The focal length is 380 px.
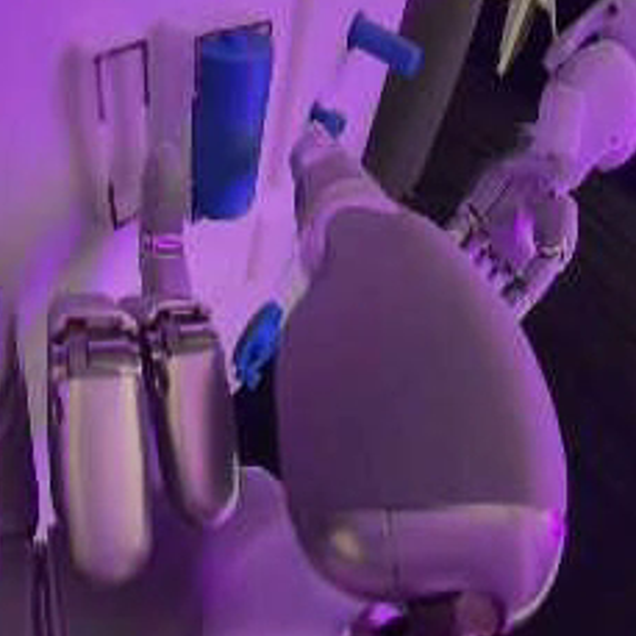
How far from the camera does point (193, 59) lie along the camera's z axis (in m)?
0.112

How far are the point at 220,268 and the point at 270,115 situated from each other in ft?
0.278

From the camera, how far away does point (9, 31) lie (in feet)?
0.213

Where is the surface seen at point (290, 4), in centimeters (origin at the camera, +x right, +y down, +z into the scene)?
(-0.9, -12.0, 15.5)

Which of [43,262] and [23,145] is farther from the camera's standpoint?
[43,262]

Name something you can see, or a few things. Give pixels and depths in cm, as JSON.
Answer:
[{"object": "peg", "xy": [381, 40], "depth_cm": 19.5}]

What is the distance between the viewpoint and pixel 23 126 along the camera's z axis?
0.083 m

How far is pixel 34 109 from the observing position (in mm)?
84

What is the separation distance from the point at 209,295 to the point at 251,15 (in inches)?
5.63

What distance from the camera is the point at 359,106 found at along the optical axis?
0.947 feet

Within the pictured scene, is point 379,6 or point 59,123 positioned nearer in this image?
point 59,123

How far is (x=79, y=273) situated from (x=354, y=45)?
0.189m

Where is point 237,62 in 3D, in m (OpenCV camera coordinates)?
(-0.025, -0.068, 0.111)

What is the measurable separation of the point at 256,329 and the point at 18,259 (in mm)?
234

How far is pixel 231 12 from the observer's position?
5.10 inches

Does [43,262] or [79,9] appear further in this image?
[43,262]

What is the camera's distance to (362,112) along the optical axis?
11.75 inches

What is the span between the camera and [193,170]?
139 millimetres
